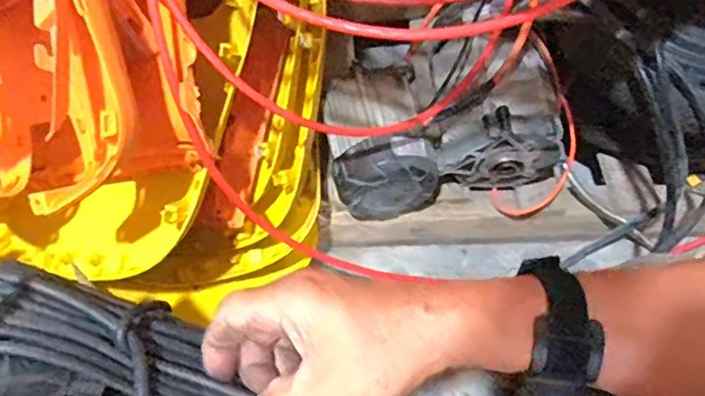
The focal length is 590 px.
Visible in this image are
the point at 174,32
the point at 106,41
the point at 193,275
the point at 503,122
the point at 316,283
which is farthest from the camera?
the point at 193,275

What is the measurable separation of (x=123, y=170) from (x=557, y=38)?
0.542 meters

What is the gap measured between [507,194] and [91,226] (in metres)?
0.544

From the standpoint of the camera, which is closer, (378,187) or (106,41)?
(106,41)

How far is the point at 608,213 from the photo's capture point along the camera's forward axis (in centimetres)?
81.8

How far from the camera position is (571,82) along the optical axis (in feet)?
2.528

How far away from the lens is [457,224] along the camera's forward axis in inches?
32.78

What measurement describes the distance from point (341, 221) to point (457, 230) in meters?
0.170

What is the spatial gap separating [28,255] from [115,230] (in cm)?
10.6

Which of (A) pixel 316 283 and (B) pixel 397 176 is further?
(B) pixel 397 176

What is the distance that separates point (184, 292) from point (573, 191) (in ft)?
1.800

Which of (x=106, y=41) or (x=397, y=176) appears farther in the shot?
(x=397, y=176)

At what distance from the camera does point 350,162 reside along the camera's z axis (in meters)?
0.719

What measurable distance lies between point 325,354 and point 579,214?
24.70 inches

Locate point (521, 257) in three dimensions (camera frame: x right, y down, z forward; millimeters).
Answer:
(255, 90, 886)

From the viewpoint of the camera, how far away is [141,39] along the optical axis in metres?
0.575

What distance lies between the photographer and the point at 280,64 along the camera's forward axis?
77.5 cm

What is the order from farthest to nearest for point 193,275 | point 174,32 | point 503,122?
point 193,275, point 503,122, point 174,32

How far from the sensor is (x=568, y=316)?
0.310 meters

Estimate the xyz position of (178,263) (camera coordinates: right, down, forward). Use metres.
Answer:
(-0.226, 0.085, 0.759)

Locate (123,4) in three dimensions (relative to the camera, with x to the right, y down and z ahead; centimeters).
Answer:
(-21.4, -18.0, 54.8)

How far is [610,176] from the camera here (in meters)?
0.844

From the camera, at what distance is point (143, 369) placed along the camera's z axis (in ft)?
1.008
